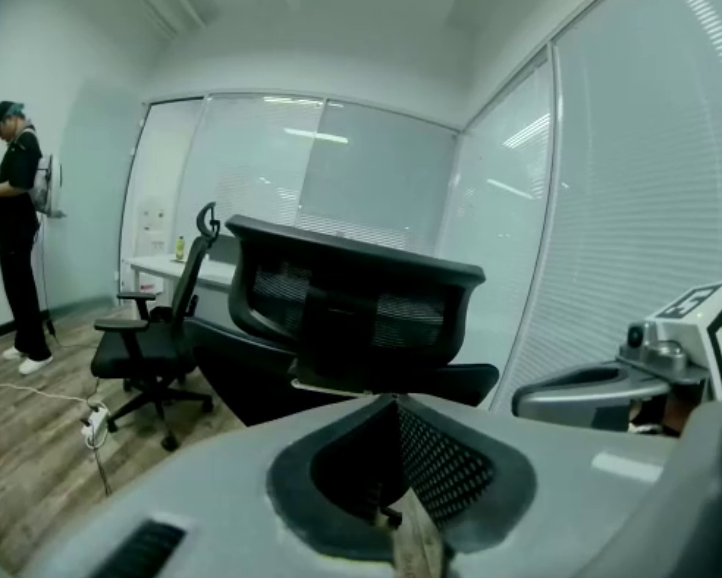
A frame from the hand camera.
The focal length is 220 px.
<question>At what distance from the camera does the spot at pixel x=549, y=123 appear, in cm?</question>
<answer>61.8</answer>
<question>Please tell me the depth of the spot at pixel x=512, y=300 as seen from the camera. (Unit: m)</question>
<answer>0.812</answer>
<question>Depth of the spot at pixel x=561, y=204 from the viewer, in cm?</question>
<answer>59.5</answer>
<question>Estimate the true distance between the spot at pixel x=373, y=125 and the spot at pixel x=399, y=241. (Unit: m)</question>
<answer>1.076</answer>
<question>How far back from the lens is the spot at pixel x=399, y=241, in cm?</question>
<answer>187.2</answer>
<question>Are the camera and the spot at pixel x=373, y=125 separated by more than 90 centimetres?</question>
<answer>Yes</answer>
